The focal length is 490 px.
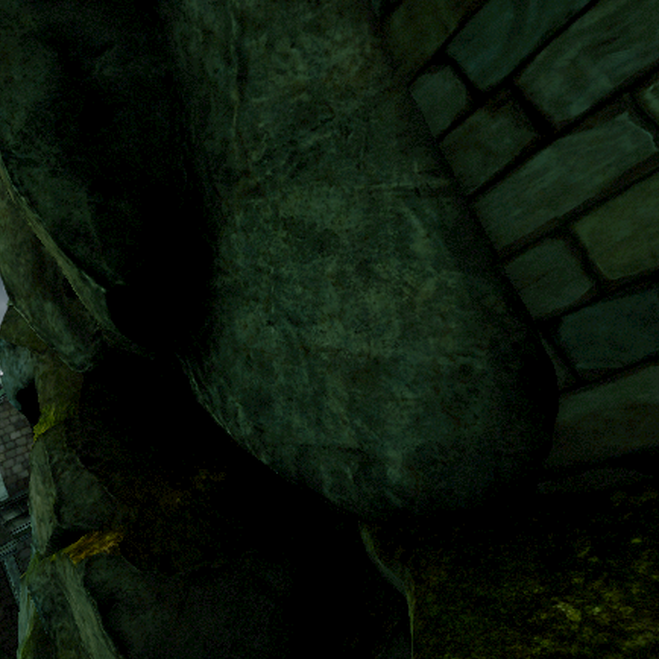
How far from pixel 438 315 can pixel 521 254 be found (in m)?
0.61

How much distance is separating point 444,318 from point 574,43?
5.45 ft

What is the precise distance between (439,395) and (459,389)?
135 mm

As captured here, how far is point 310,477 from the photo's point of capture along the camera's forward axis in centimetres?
390

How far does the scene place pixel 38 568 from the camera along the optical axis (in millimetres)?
6117

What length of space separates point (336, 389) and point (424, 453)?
0.73 metres

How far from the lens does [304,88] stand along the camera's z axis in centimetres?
339

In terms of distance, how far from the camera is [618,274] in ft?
9.25

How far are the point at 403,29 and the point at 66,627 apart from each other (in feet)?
23.7

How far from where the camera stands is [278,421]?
3904 mm

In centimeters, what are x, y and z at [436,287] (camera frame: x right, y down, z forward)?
(68, -28, 325)

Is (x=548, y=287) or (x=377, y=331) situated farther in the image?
(x=377, y=331)

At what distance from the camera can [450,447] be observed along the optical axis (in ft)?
11.2

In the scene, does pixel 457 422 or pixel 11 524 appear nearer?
pixel 457 422

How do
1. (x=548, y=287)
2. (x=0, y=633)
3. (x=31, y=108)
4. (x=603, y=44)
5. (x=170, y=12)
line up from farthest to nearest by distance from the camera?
(x=0, y=633) > (x=170, y=12) > (x=31, y=108) > (x=548, y=287) > (x=603, y=44)

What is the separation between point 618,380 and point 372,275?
60.7 inches

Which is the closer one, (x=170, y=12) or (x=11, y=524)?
(x=170, y=12)

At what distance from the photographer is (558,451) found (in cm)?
325

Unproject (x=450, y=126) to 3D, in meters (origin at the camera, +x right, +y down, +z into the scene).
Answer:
(0.75, -1.29, 3.10)

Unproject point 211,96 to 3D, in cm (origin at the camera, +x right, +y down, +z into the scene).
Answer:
(-94, -187, 370)

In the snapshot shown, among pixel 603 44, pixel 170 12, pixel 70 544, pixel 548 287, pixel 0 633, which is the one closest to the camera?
pixel 603 44

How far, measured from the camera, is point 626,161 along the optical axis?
2.67 metres

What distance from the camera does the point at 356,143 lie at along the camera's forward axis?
3327mm
